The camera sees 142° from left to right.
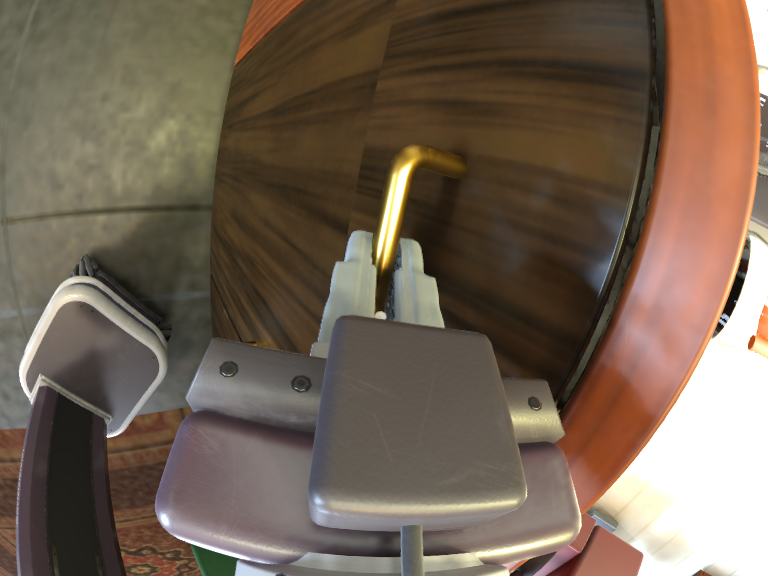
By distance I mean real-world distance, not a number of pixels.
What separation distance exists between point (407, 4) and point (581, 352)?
0.24m

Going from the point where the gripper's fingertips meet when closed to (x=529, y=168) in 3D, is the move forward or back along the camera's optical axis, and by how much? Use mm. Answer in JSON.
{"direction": "back", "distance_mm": 38}

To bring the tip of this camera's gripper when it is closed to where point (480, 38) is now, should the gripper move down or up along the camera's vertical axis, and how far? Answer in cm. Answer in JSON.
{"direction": "up", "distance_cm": 11.9}

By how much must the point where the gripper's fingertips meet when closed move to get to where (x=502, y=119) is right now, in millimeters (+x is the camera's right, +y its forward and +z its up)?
(58, -33, 65)

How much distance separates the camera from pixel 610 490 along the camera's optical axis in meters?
0.58

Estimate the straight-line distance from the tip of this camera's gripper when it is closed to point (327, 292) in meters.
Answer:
0.13

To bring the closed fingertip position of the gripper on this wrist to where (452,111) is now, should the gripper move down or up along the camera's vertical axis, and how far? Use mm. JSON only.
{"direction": "up", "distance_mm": 80}

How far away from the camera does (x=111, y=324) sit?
56.2 cm

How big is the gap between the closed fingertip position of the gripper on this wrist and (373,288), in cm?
4.5

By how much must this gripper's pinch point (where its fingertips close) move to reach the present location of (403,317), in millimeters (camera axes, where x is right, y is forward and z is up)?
(8, -51, -25)

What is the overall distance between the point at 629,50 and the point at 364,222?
18.9 cm

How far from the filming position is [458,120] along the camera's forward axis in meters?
0.14

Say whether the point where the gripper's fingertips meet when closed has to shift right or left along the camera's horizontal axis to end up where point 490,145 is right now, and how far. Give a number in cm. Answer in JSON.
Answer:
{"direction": "right", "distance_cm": 5.3}

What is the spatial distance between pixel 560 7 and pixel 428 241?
14.8 centimetres

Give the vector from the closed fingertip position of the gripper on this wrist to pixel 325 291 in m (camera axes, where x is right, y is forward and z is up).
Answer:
(-0.051, 0.119, -0.019)

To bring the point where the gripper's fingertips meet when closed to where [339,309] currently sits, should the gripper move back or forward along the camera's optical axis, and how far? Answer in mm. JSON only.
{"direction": "back", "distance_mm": 56}

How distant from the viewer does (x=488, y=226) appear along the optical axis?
13.9cm

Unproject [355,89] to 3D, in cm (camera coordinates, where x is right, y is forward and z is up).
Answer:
(-2.4, 22.1, 16.5)

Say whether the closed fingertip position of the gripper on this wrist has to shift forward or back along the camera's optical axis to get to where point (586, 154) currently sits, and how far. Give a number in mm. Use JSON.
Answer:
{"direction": "back", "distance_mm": 59}

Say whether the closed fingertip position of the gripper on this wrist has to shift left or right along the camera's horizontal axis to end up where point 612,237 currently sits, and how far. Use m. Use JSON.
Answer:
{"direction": "right", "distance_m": 0.089}
